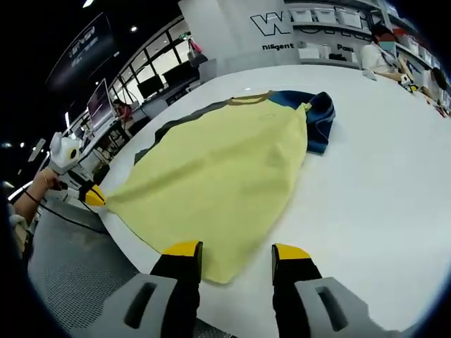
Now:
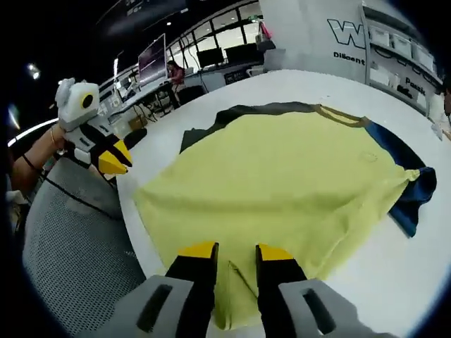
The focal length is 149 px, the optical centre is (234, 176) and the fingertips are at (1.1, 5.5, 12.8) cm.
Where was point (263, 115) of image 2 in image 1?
[185, 123]
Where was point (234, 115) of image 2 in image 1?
[165, 130]
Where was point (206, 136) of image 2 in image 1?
[149, 150]
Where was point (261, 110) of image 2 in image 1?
[185, 119]
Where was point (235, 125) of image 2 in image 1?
[167, 137]
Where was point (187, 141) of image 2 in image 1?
[137, 159]
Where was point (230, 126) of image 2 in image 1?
[163, 139]
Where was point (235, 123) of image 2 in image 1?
[166, 136]
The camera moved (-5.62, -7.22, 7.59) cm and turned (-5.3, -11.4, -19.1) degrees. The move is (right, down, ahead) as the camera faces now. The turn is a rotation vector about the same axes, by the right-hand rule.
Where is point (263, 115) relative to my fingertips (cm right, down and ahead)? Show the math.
Same point in image 1: (185, 123)
Lens distortion: too large to triangulate
Depth by eye ≈ 28.7 cm
Right of the camera ≈ 6.0 cm
Down from the camera ≈ -12.6 cm
From the fingertips = (right, down, depth) - fingertips = (6.0, -12.6, 28.7) - (1.1, 5.5, 12.8) = (4.9, -18.1, 15.9) cm
Between the fingers? no
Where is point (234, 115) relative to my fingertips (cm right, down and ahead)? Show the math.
Same point in image 1: (165, 130)
Lens distortion: too large to triangulate
Depth by eye ≈ 28.8 cm
Right of the camera ≈ 0.0 cm
Down from the camera ≈ -12.6 cm
From the fingertips = (right, down, depth) - fingertips = (0.0, -12.6, 28.8) - (1.1, 5.5, 12.8) = (-1.1, -18.1, 16.0) cm
Between the fingers? no
